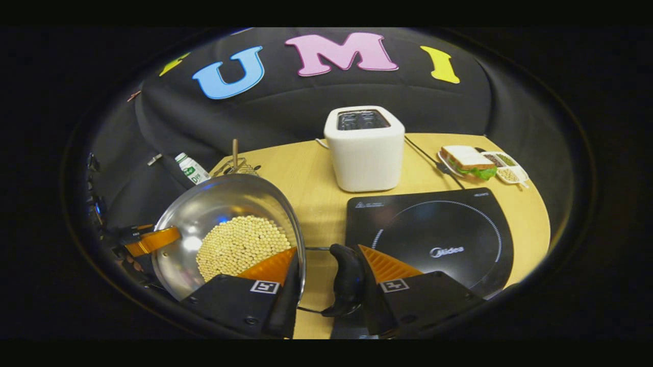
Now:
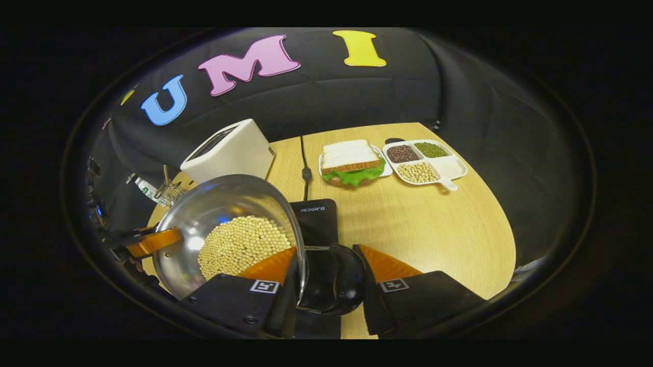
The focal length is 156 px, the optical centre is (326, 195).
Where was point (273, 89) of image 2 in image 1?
[367, 83]
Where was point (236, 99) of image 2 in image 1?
[326, 84]
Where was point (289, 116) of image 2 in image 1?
hidden
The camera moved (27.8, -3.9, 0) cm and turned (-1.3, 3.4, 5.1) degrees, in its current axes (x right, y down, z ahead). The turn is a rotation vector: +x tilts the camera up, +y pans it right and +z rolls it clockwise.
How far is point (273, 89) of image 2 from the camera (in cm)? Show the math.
In image 1: (367, 83)
Lens distortion: too large to triangulate
Depth by eye ~ 38.3 cm
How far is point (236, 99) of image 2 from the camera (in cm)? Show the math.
In image 1: (326, 84)
Lens distortion: too large to triangulate
Depth by eye ~ 38.0 cm
